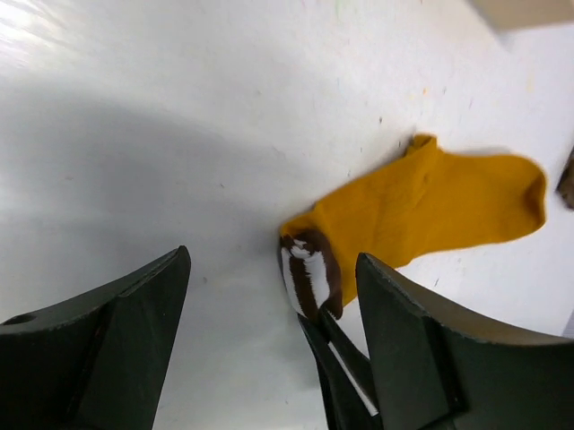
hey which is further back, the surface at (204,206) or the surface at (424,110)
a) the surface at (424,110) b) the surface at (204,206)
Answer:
a
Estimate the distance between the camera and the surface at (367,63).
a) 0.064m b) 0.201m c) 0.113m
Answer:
b
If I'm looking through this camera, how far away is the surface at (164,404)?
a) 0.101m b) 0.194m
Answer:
b
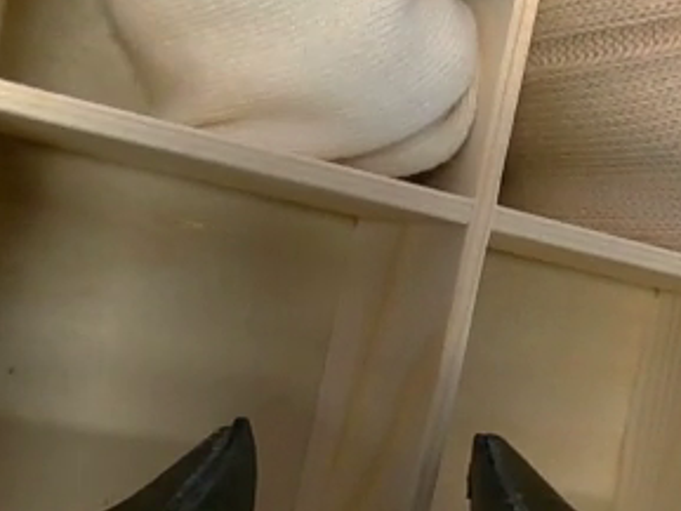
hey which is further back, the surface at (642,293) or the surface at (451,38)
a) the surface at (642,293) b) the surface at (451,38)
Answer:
a
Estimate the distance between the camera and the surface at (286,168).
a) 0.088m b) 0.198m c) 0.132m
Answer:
c
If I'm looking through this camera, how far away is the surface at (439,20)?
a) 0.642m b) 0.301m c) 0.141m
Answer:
c
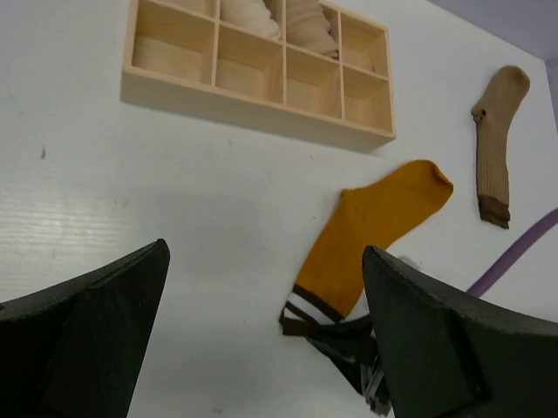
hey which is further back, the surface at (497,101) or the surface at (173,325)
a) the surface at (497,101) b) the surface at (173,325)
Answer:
a
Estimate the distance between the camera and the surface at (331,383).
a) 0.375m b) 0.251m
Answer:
a
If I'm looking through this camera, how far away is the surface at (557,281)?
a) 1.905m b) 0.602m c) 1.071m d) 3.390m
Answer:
b
